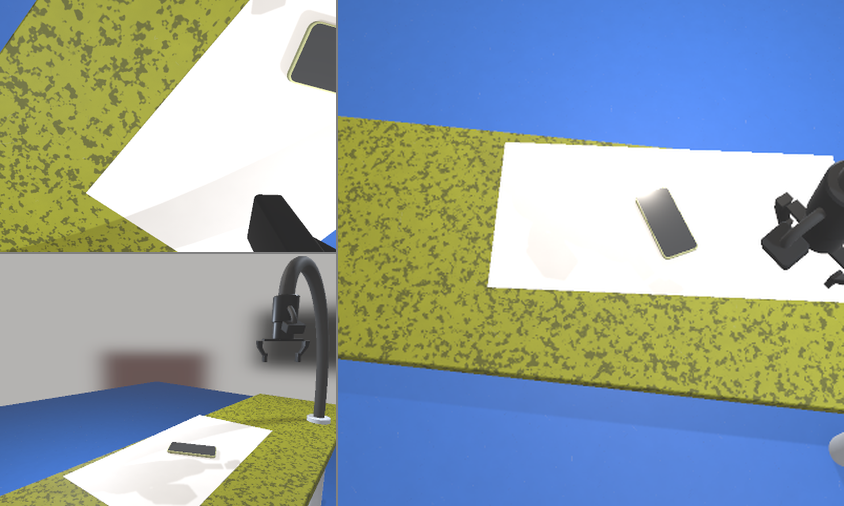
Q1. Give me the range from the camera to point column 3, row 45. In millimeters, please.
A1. 1080

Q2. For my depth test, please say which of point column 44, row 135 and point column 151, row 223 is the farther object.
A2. point column 151, row 223

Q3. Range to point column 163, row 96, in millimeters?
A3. 385

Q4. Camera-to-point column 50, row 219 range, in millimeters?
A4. 445

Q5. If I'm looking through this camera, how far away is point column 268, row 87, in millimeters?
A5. 389

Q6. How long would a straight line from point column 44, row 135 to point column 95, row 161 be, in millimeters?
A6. 79

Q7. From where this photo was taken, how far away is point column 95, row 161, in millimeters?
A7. 413

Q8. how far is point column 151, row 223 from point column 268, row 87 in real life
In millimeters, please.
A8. 255

